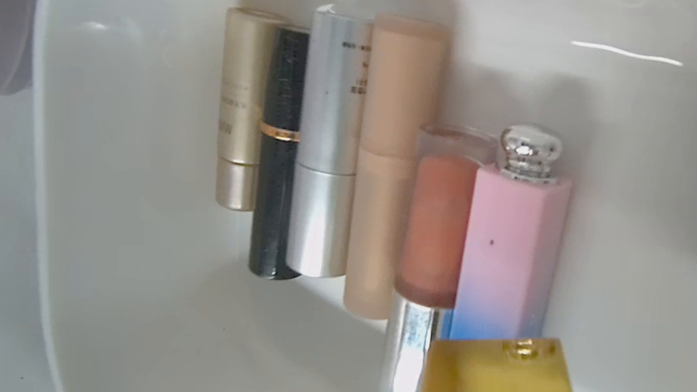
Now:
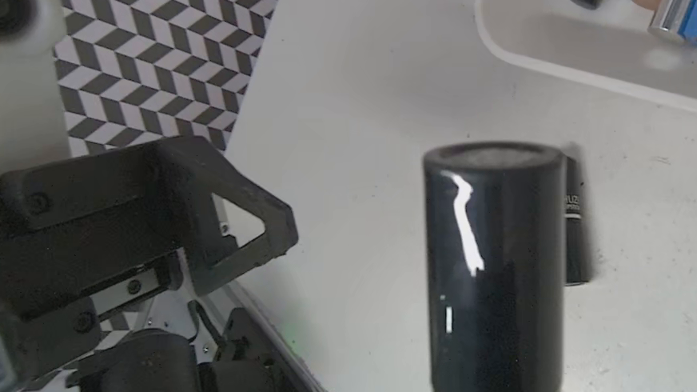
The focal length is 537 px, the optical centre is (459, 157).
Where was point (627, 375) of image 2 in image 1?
out of view
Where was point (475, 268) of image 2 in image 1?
moved
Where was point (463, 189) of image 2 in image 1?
moved
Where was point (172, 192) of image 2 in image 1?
out of view
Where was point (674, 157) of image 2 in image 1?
out of view
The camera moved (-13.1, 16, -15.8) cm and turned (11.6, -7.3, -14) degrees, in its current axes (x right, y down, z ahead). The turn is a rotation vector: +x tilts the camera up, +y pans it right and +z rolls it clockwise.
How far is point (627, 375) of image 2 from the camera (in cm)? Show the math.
Same point in image 1: out of view, so can't triangulate
Depth ≈ 29.8 cm
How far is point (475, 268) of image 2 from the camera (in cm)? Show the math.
Same point in image 1: it moved, so can't triangulate
Depth ≈ 7.0 cm
